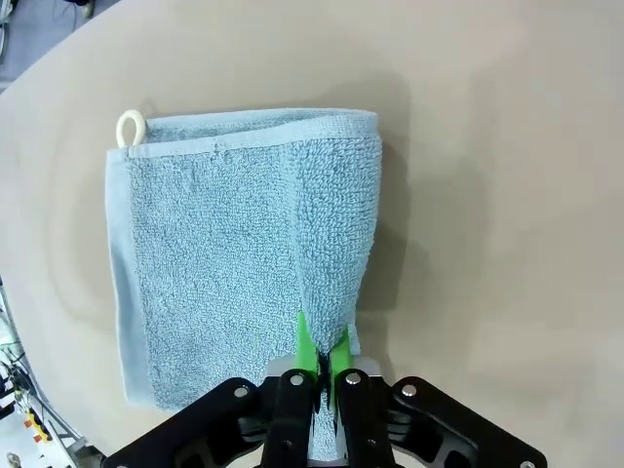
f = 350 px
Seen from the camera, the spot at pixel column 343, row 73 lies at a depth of 144mm.
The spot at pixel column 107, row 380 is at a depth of 343mm.
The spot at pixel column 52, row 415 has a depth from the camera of 1329mm.
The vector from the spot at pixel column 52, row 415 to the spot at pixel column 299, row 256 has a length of 2030mm.
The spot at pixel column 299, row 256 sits 136mm from the camera.
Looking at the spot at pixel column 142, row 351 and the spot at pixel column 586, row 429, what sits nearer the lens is the spot at pixel column 586, row 429.
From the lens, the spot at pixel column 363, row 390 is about 95mm away.
